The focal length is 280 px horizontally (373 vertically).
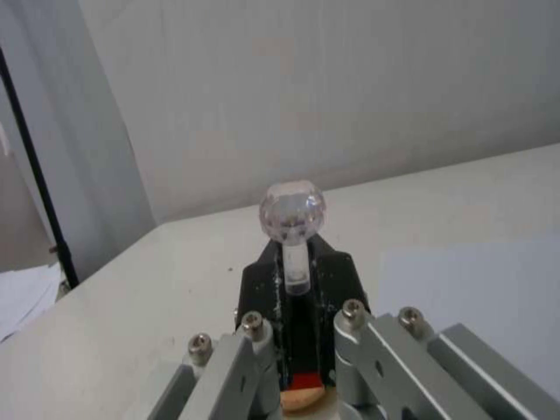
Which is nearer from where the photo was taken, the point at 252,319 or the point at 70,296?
the point at 252,319

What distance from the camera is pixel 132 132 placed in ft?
2.27

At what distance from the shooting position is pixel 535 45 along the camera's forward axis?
374 mm

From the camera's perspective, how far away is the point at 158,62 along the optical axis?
60.8 cm

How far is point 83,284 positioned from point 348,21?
55.7 cm

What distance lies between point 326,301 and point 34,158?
0.86 metres

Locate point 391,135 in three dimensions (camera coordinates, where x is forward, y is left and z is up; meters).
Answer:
(0.473, -0.187, 0.096)

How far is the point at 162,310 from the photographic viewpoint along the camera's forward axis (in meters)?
0.34

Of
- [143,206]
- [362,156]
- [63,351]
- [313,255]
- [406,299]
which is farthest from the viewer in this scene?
[143,206]

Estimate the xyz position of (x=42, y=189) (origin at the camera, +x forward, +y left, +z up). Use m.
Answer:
(0.690, 0.588, 0.041)

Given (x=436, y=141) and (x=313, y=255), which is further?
(x=436, y=141)

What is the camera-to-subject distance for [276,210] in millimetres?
116

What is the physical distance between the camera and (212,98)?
582 mm

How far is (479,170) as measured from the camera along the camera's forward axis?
0.39 metres

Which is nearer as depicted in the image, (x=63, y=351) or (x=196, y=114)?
(x=63, y=351)

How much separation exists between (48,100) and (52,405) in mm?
744

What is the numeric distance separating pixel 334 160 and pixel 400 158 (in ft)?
0.37

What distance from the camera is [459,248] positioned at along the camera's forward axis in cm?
27.8

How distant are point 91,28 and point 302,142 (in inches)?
21.22

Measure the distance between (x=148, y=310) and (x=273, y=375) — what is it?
318 millimetres

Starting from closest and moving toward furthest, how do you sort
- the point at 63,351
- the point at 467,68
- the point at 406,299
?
the point at 406,299 < the point at 63,351 < the point at 467,68

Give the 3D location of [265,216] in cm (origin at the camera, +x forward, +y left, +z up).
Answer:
(11.6, 0.6, -0.1)

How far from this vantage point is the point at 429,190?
391 mm
